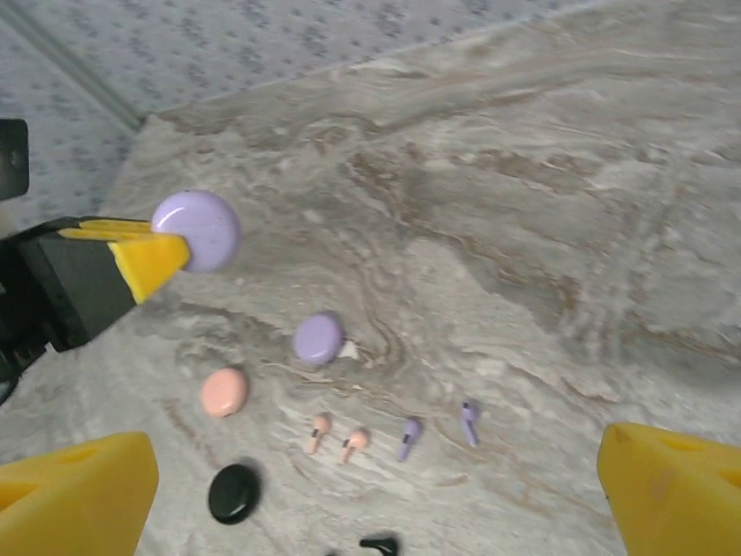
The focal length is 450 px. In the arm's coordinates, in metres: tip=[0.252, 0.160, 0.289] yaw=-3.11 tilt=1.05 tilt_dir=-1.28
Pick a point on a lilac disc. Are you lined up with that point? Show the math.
Lilac disc: at (317, 338)
Going straight down, the gripper lands at: (543, 520)
Gap right in the picture ≈ -0.168 m
Gap up in the picture ≈ 0.158 m
Picture right, in the arm's axes = (cos(yaw), sin(yaw)) = (cos(-3.11), sin(-3.11)) = (-1.000, -0.032)
Picture up, in the arm's axes = (-sin(yaw), cos(yaw)) = (0.032, -1.000)
Move = gap right × picture right + gap up × picture up = -0.168 × (-1.000, -0.032) + 0.158 × (0.032, -1.000) = (0.173, -0.153) m
New position = tip + move = (0.252, 0.160) + (0.173, -0.153) = (0.425, 0.007) m
Distance to move = √(0.173² + (-0.153)²) = 0.231 m
Lined up (within 0.02 m)? 0.231 ≥ 0.02, so no
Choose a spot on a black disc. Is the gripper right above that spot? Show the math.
Black disc: at (234, 492)
Going straight down, the gripper lands at: (543, 520)
Gap right in the picture ≈ -0.249 m
Gap up in the picture ≈ 0.031 m
Picture right, in the arm's axes = (cos(yaw), sin(yaw)) = (cos(-3.11), sin(-3.11)) = (-1.000, -0.032)
Picture up, in the arm's axes = (-sin(yaw), cos(yaw)) = (0.032, -1.000)
Move = gap right × picture right + gap up × picture up = -0.249 × (-1.000, -0.032) + 0.031 × (0.032, -1.000) = (0.250, -0.023) m
New position = tip + move = (0.252, 0.160) + (0.250, -0.023) = (0.502, 0.137) m
Distance to move = √(0.250² + (-0.023)²) = 0.251 m
Lined up (within 0.02 m)? 0.251 ≥ 0.02, so no
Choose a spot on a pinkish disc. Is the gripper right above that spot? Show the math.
Pinkish disc: at (224, 392)
Going straight down, the gripper lands at: (543, 520)
Gap right in the picture ≈ -0.273 m
Gap up in the picture ≈ 0.122 m
Picture right, in the arm's axes = (cos(yaw), sin(yaw)) = (cos(-3.11), sin(-3.11)) = (-1.000, -0.032)
Picture up, in the arm's axes = (-sin(yaw), cos(yaw)) = (0.032, -1.000)
Move = gap right × picture right + gap up × picture up = -0.273 × (-1.000, -0.032) + 0.122 × (0.032, -1.000) = (0.277, -0.113) m
New position = tip + move = (0.252, 0.160) + (0.277, -0.113) = (0.529, 0.047) m
Distance to move = √(0.277² + (-0.113)²) = 0.299 m
Lined up (within 0.02 m)? 0.299 ≥ 0.02, so no
